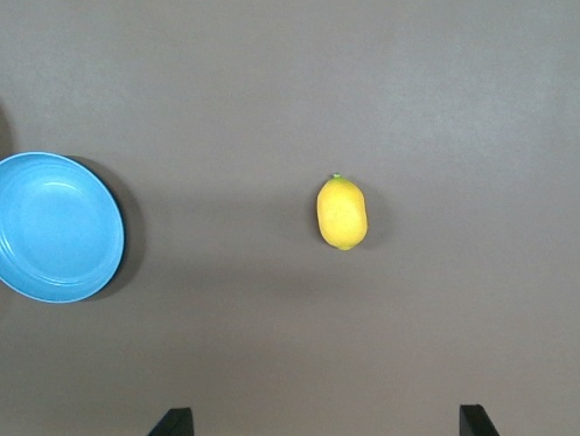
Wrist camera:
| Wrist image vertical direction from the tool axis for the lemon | up |
